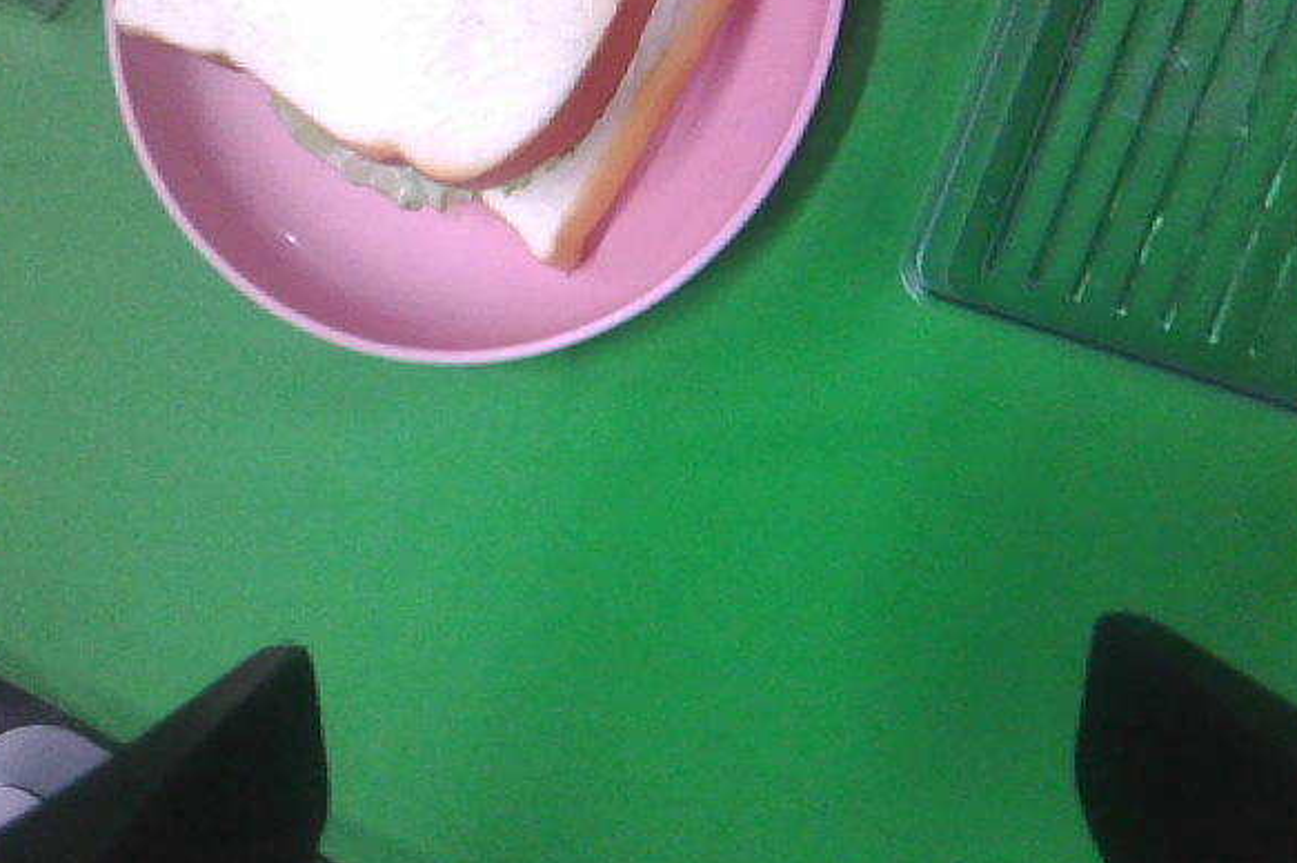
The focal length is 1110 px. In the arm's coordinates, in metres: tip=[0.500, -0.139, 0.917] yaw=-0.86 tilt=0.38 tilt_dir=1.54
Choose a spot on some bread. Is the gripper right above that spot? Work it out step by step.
Bread: at (457, 52)
Where the gripper would land: (861, 472)
Error right in the picture ≈ -0.092 m
Error up in the picture ≈ 0.102 m
Picture right, in the arm's axes = (cos(yaw), sin(yaw)) = (cos(-0.86), sin(-0.86)) = (0.652, -0.758)
Picture up, in the arm's axes = (-sin(yaw), cos(yaw)) = (0.758, 0.652)
Move = error right · picture right + error up · picture up = -0.092 · (0.652, -0.758) + 0.102 · (0.758, 0.652) = (0.017, 0.136) m
Goal = tip + move = (0.500, -0.139) + (0.017, 0.136) = (0.517, -0.003) m
Length of the move = √(0.017² + 0.136²) = 0.137 m
Lined up (within 0.02 m)? 0.137 ≥ 0.02, so no
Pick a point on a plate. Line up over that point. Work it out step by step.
Plate: at (388, 283)
Where the gripper would land: (861, 472)
Error right in the picture ≈ -0.131 m
Error up in the picture ≈ 0.048 m
Picture right, in the arm's axes = (cos(yaw), sin(yaw)) = (cos(-0.86), sin(-0.86)) = (0.652, -0.758)
Picture up, in the arm's axes = (-sin(yaw), cos(yaw)) = (0.758, 0.652)
Move = error right · picture right + error up · picture up = -0.131 · (0.652, -0.758) + 0.048 · (0.758, 0.652) = (-0.049, 0.131) m
Goal = tip + move = (0.500, -0.139) + (-0.049, 0.131) = (0.451, -0.008) m
Length of the move = √((-0.049)² + 0.131²) = 0.140 m
Lined up before moving (within 0.02 m)? 0.140 ≥ 0.02, so no
